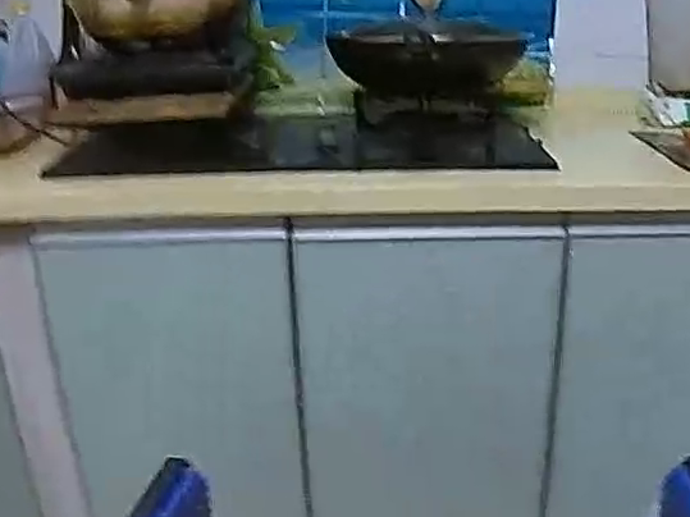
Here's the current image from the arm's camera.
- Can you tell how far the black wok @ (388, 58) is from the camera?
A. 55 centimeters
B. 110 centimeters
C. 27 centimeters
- B
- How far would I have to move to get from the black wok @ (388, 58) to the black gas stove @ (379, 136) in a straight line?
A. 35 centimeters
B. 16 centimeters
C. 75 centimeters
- B
